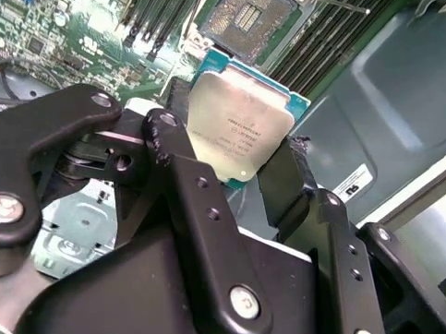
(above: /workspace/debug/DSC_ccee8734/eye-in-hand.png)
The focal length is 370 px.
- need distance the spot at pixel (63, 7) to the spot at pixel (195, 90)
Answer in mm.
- 187mm
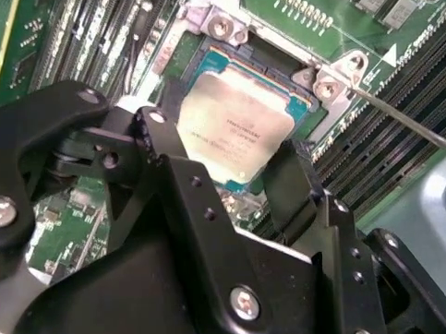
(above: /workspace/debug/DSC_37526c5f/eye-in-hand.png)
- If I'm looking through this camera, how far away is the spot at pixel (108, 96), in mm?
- 143mm
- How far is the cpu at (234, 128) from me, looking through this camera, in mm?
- 145mm
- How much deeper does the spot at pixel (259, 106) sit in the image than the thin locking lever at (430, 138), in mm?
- 36mm
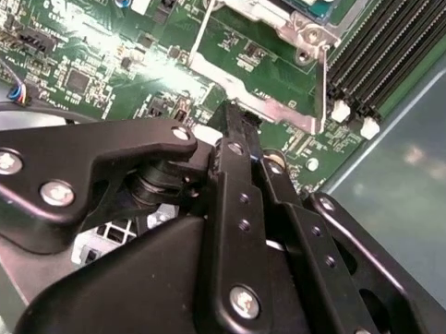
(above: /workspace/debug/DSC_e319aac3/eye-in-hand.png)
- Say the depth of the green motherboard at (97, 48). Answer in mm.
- 188mm
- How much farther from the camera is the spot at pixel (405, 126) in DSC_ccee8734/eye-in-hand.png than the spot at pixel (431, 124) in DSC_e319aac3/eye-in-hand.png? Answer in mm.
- 35mm
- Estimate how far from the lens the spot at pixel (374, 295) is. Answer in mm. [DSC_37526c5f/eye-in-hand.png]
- 86mm
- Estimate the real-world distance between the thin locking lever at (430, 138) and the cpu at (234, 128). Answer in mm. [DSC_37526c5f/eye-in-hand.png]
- 68mm
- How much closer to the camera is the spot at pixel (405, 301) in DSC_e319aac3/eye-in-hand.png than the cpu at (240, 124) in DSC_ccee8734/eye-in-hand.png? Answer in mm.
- 54mm
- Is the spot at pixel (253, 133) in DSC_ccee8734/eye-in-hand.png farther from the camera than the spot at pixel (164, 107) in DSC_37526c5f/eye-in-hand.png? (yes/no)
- yes
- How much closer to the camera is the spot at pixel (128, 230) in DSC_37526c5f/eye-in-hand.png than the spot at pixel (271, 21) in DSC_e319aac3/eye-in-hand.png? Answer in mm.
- 78mm
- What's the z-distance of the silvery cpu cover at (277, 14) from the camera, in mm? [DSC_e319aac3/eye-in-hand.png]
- 175mm
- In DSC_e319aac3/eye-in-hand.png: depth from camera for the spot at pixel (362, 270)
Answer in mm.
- 106mm
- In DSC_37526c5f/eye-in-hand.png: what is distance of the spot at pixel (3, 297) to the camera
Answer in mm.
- 58mm
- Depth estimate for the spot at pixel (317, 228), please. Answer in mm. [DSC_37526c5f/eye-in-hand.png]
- 110mm
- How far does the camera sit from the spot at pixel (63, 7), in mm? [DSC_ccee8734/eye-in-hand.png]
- 266mm
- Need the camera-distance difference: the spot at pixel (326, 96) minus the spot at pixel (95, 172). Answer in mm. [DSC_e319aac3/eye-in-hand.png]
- 110mm
